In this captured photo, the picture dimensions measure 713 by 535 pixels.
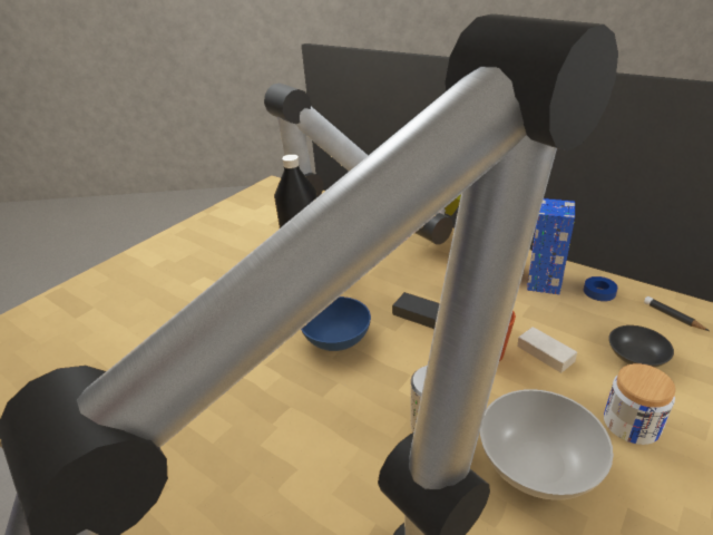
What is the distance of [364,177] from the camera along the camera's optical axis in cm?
35.1

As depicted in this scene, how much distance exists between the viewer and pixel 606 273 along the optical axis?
117.4 cm

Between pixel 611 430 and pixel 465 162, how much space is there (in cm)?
65.6

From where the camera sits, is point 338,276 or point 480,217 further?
point 480,217

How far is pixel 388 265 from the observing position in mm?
1254

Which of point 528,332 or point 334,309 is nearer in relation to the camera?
point 528,332

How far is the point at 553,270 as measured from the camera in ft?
3.58

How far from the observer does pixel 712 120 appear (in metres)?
1.11

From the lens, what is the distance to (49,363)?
1040 millimetres

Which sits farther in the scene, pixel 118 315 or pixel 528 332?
pixel 118 315

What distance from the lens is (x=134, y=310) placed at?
1169 millimetres

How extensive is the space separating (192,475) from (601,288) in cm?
89.1

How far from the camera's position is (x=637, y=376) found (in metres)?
0.79

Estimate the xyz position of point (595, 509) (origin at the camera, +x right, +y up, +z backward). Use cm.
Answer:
(33.0, -33.5, -72.3)

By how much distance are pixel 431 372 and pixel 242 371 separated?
0.21 m

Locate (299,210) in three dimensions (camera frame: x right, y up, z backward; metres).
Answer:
(-0.116, 0.116, -1.054)

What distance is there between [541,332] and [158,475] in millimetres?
800
